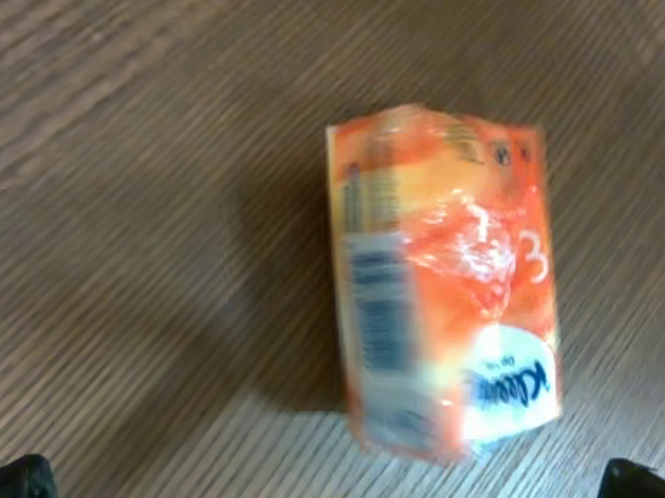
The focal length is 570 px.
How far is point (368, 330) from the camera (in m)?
0.12
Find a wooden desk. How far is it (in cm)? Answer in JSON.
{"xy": [37, 174], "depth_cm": 11.3}
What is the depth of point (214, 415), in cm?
12.6
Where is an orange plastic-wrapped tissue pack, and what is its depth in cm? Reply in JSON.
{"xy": [445, 288], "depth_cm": 11.7}
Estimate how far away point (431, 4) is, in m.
0.15
